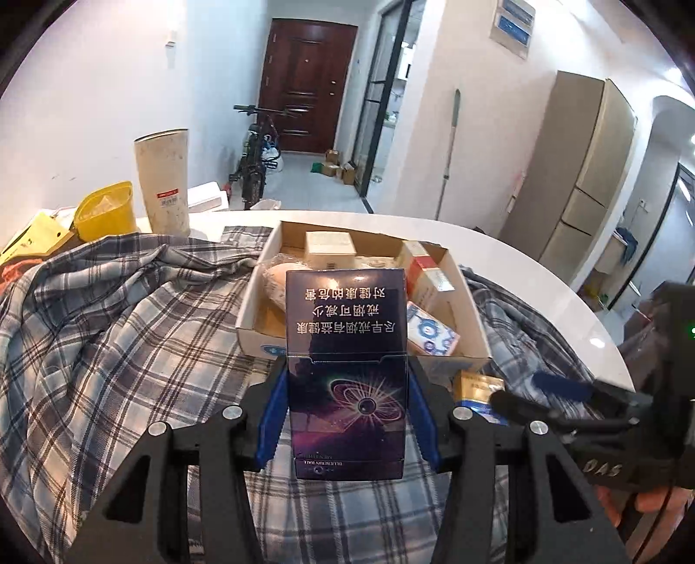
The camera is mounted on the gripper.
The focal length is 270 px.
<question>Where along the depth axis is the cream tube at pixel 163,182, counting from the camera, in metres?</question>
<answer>0.274</answer>
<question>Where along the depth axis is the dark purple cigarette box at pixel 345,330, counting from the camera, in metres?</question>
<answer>0.104</answer>
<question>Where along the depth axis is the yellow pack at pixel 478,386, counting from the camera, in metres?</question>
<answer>0.221</answer>
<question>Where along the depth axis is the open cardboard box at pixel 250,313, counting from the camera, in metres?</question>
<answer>0.235</answer>
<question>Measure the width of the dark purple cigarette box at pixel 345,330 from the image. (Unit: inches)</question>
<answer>1.9</answer>
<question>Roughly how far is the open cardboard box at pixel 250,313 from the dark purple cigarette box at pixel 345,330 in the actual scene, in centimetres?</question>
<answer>15.8</answer>
